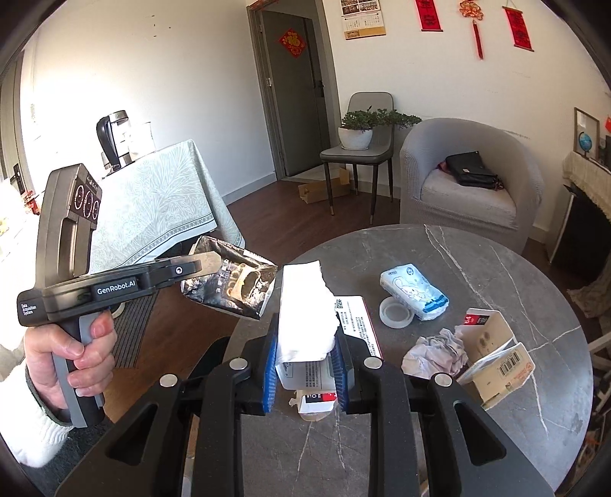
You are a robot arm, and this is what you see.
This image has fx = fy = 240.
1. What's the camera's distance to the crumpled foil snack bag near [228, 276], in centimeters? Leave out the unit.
18.5
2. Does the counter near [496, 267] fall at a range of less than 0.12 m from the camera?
No.
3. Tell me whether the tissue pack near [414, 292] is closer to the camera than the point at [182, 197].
Yes.
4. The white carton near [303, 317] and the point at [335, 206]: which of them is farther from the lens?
point at [335, 206]
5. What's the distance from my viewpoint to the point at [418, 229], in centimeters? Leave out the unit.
37.3
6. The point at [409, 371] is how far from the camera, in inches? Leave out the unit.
6.6
